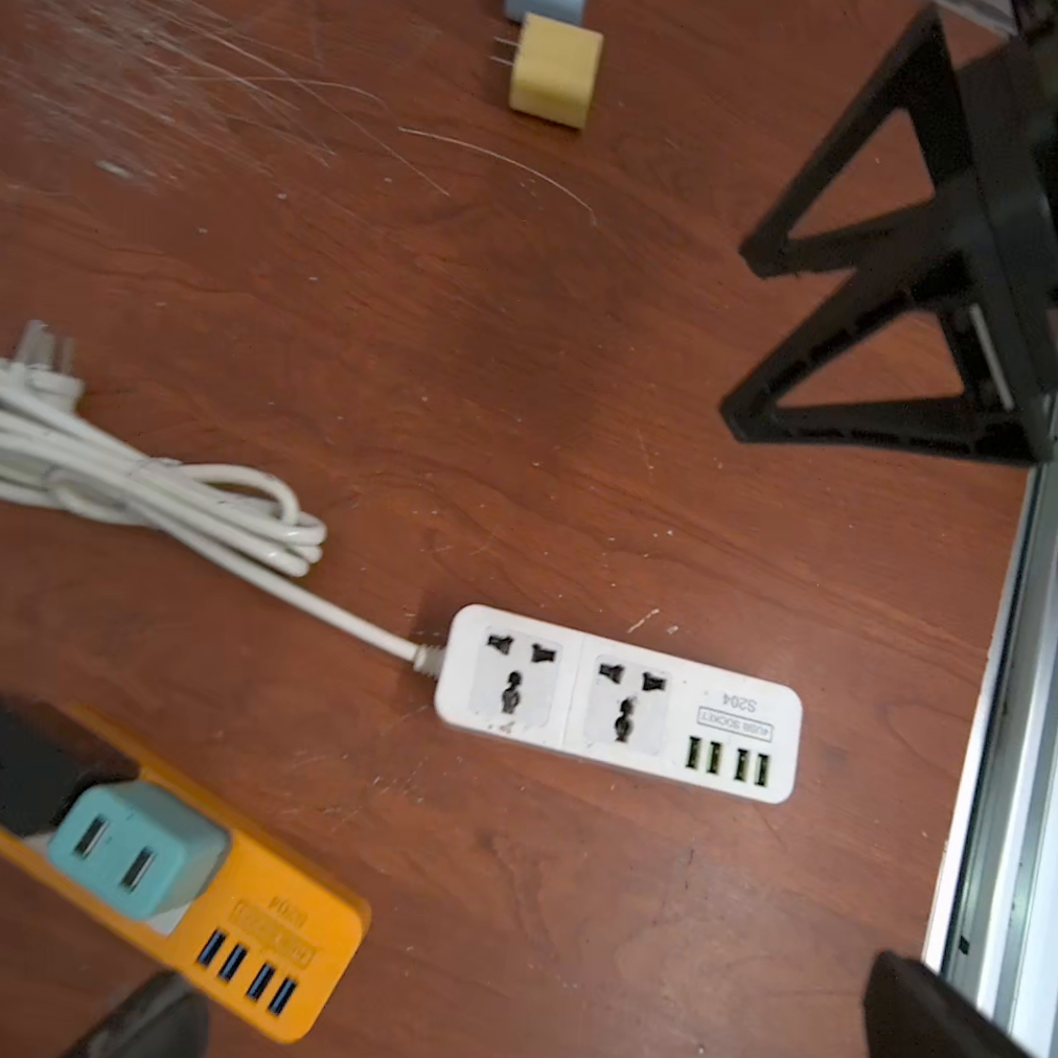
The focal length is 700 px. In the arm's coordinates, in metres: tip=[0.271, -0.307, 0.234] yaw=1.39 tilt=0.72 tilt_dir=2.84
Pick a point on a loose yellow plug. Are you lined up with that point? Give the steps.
Loose yellow plug: at (554, 67)
Where the gripper would land if lowered vertically: (495, 831)
Gap right in the picture: about 0.024 m
Gap up in the picture: about 0.364 m
Picture right, in the arm's axes = (cos(yaw), sin(yaw)) = (cos(1.39), sin(1.39)) = (0.180, 0.984)
Picture up, in the arm's axes = (-sin(yaw), cos(yaw)) = (-0.984, 0.180)
Move = gap right * picture right + gap up * picture up = 0.024 * (0.180, 0.984) + 0.364 * (-0.984, 0.180) = (-0.354, 0.089) m
Goal = tip + move = (0.271, -0.307) + (-0.354, 0.089) = (-0.083, -0.218) m
Length of the move = sqrt((-0.354)^2 + 0.089^2) = 0.365 m
Lined up (within 0.02 m)? 0.365 >= 0.02, so no
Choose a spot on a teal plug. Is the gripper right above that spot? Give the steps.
Teal plug: at (137, 851)
Where the gripper would land if lowered vertically: (495, 831)
Gap right in the picture: about -0.119 m
Gap up in the picture: about 0.002 m
Picture right, in the arm's axes = (cos(yaw), sin(yaw)) = (cos(1.39), sin(1.39)) = (0.180, 0.984)
Picture up, in the arm's axes = (-sin(yaw), cos(yaw)) = (-0.984, 0.180)
Move = gap right * picture right + gap up * picture up = -0.119 * (0.180, 0.984) + 0.002 * (-0.984, 0.180) = (-0.023, -0.117) m
Goal = tip + move = (0.271, -0.307) + (-0.023, -0.117) = (0.248, -0.424) m
Length of the move = sqrt((-0.023)^2 + (-0.117)^2) = 0.119 m
Lined up (within 0.02 m)? 0.119 >= 0.02, so no
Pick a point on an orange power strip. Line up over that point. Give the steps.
Orange power strip: at (272, 921)
Where the gripper would land if lowered vertically: (495, 831)
Gap right in the picture: about -0.087 m
Gap up in the picture: about -0.027 m
Picture right, in the arm's axes = (cos(yaw), sin(yaw)) = (cos(1.39), sin(1.39)) = (0.180, 0.984)
Picture up, in the arm's axes = (-sin(yaw), cos(yaw)) = (-0.984, 0.180)
Move = gap right * picture right + gap up * picture up = -0.087 * (0.180, 0.984) + (-0.027) * (-0.984, 0.180) = (0.011, -0.090) m
Goal = tip + move = (0.271, -0.307) + (0.011, -0.090) = (0.282, -0.397) m
Length of the move = sqrt(0.011^2 + (-0.090)^2) = 0.091 m
Lined up before moving (within 0.02 m)? 0.091 >= 0.02, so no
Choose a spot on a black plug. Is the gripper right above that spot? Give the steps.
Black plug: at (13, 756)
Where the gripper would land if lowered vertically: (495, 831)
Gap right in the picture: about -0.159 m
Gap up in the picture: about 0.030 m
Picture right, in the arm's axes = (cos(yaw), sin(yaw)) = (cos(1.39), sin(1.39)) = (0.180, 0.984)
Picture up, in the arm's axes = (-sin(yaw), cos(yaw)) = (-0.984, 0.180)
Move = gap right * picture right + gap up * picture up = -0.159 * (0.180, 0.984) + 0.030 * (-0.984, 0.180) = (-0.058, -0.151) m
Goal = tip + move = (0.271, -0.307) + (-0.058, -0.151) = (0.213, -0.458) m
Length of the move = sqrt((-0.058)^2 + (-0.151)^2) = 0.162 m
Lined up (within 0.02 m)? 0.162 >= 0.02, so no
